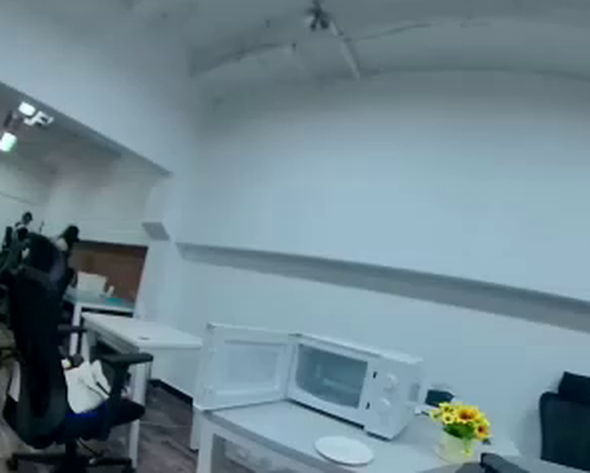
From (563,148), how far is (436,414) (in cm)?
185.1

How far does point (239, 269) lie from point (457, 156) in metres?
1.94

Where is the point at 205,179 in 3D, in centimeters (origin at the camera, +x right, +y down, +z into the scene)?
(-89.9, -58.4, 310.5)

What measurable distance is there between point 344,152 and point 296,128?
0.58m

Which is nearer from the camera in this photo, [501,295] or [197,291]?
[501,295]

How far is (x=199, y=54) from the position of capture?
308.4 cm

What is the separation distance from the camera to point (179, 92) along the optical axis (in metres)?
3.08

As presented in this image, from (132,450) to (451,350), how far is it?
6.565 ft

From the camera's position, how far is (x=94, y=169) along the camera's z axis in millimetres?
4936

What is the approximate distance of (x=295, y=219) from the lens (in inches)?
91.62

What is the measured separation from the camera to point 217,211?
9.340ft

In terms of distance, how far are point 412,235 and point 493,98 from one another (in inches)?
46.23

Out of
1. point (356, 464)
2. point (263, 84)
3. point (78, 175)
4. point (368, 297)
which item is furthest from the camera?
point (78, 175)

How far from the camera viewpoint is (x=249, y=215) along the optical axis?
8.547 feet

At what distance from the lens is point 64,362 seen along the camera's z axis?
1168 mm

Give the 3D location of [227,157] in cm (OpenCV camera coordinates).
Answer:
(-66.0, -77.5, 301.8)

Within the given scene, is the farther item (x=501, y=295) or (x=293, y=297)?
(x=293, y=297)

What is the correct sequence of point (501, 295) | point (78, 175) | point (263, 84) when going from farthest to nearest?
point (78, 175)
point (263, 84)
point (501, 295)

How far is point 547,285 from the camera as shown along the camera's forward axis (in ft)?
4.25

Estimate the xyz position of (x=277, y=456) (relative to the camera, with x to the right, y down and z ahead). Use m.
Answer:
(-0.064, 0.559, 0.643)

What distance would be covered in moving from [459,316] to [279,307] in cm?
133.8

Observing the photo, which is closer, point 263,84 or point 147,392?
point 147,392

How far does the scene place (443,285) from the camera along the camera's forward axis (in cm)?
171.0
